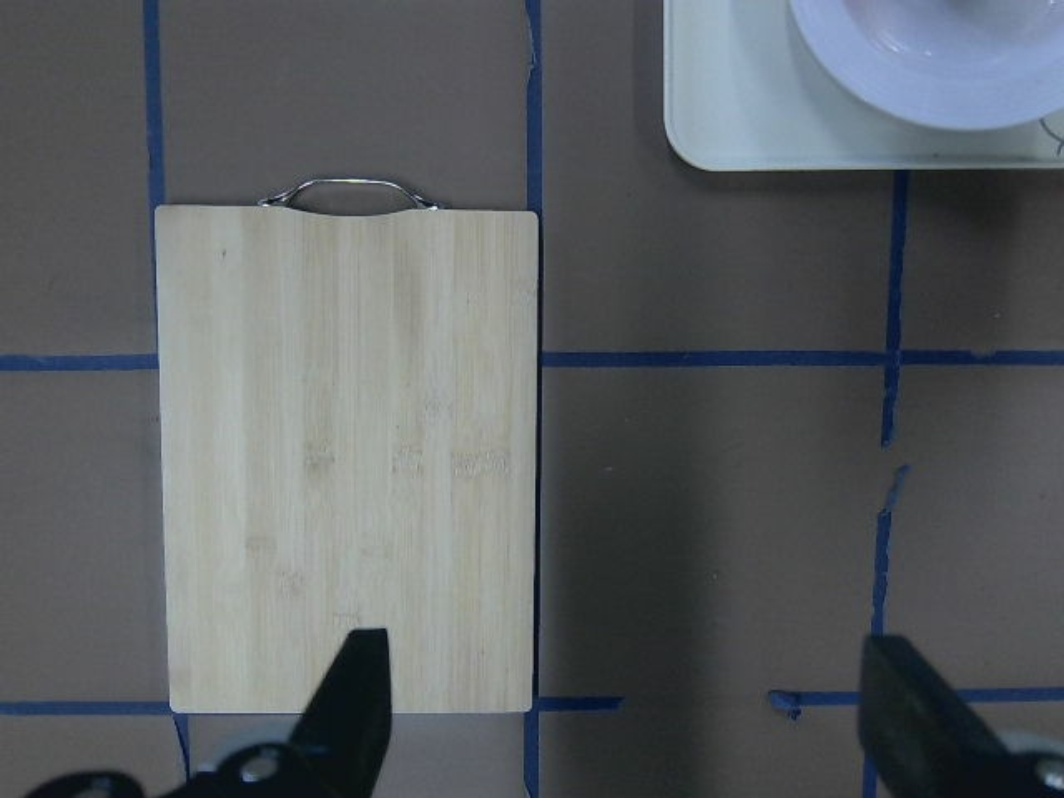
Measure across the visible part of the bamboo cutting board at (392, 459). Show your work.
True span ≈ 24.6 cm
Edge pixels: (163, 459), (534, 459)
Apparent span = 534 − 163 = 371 px
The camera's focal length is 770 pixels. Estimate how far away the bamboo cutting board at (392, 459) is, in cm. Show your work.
Distance = focal length × true span / apparent span = 770 × 24.6 / 371 = 51.1 cm
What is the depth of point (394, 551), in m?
0.519
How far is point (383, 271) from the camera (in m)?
0.500
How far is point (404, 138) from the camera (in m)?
0.499
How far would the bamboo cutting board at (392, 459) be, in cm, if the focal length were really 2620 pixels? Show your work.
Distance = focal length × true span / apparent span = 2620 × 24.6 / 371 = 173.7 cm
